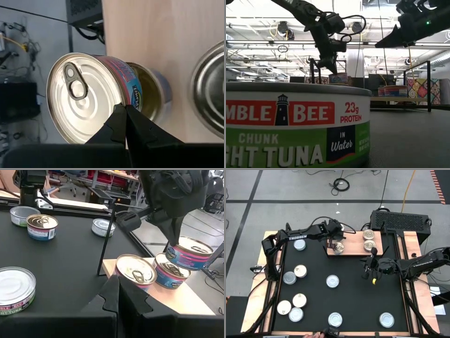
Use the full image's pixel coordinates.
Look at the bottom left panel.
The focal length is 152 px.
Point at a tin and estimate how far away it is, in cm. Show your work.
Position in the image: (191, 252)
Opposite edges: (173, 246), (205, 261)
Span in pixels = √((205 - 173)² + (261 - 246)²) = 35 px
Physical span ≈ 6.9 cm
Distance = focal length · physical span / span in pixels = 152 · 6.9 / 35 = 30.0 cm
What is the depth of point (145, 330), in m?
0.052
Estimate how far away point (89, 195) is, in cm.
243.5
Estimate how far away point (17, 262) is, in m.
0.346
